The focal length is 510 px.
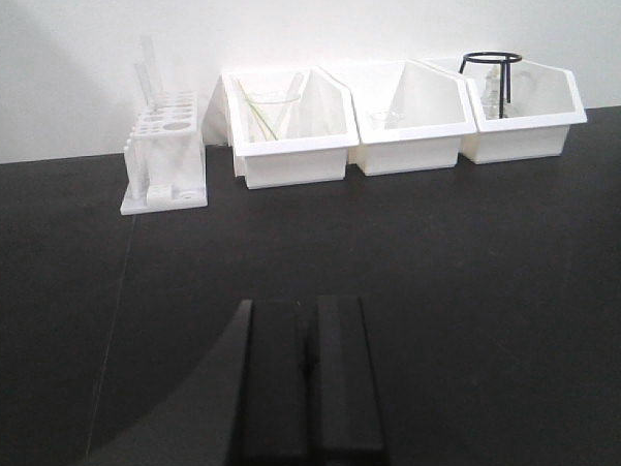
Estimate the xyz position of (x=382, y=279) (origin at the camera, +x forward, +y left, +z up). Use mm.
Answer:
(457, -64, -41)

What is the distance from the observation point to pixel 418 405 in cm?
8.3

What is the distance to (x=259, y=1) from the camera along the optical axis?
73.8 cm

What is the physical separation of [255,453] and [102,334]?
362 mm

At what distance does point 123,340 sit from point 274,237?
0.629ft

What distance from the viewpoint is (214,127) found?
2.663ft

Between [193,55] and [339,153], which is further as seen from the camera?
[193,55]

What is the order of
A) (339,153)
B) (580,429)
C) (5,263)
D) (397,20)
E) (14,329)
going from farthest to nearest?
(397,20) > (339,153) > (5,263) > (14,329) > (580,429)

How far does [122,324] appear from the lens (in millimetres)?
409

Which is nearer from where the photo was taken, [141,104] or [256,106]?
[256,106]

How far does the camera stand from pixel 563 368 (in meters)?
0.356

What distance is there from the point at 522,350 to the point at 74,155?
690 millimetres

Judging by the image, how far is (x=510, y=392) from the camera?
33.7 centimetres

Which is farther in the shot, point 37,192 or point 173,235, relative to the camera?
point 37,192

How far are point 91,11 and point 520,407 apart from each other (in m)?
0.709

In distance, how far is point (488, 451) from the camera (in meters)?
0.298

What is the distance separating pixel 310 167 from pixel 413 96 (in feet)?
0.833

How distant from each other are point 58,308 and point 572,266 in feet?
1.481

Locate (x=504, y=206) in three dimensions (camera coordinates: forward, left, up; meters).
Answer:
(0.583, -0.220, 0.031)

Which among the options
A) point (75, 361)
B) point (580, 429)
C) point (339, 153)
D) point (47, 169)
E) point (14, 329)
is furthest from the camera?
point (47, 169)

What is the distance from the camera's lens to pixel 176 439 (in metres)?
0.068

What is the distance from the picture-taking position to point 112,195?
641 mm

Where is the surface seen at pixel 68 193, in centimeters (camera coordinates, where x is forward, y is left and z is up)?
(65.1, 31.0, 5.1)
